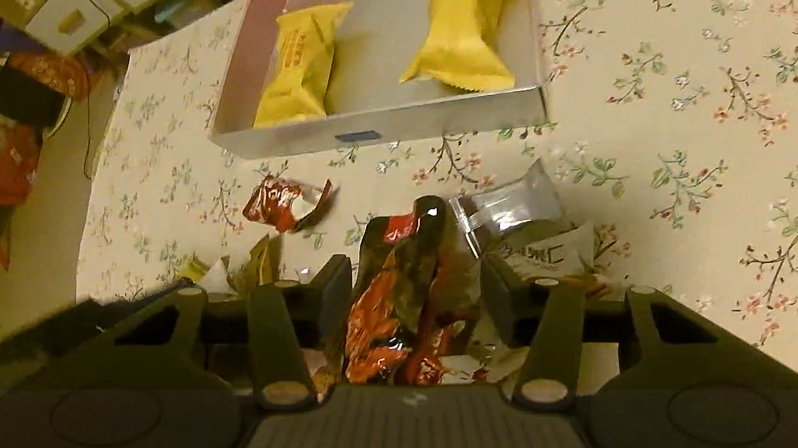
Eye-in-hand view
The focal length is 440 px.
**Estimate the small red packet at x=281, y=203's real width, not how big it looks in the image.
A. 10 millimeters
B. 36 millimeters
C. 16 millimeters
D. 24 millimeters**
B

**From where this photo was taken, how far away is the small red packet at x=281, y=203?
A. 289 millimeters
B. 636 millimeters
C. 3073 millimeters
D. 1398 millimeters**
A

